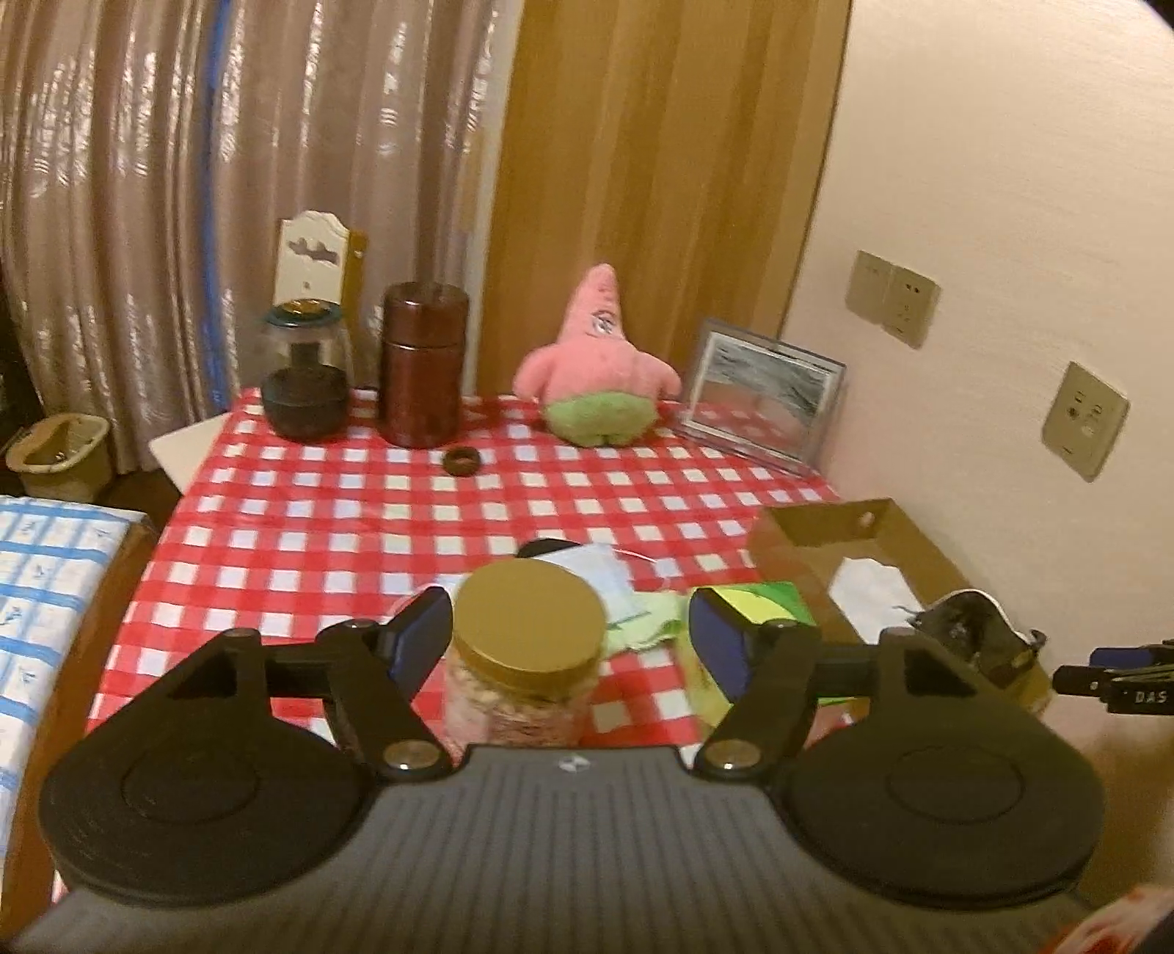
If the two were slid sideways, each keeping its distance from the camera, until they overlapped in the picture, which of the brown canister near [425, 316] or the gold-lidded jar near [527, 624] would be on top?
the gold-lidded jar
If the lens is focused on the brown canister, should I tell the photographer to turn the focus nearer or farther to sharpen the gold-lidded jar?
nearer
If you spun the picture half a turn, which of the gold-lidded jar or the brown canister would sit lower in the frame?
the brown canister
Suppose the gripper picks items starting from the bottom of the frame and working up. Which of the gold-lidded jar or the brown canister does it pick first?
the gold-lidded jar
